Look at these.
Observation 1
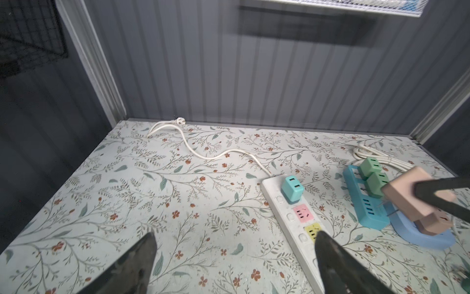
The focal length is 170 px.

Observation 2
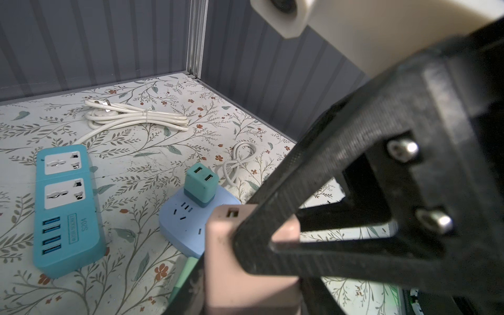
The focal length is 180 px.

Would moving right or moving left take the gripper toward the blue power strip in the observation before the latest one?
right
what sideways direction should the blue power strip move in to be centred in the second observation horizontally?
right
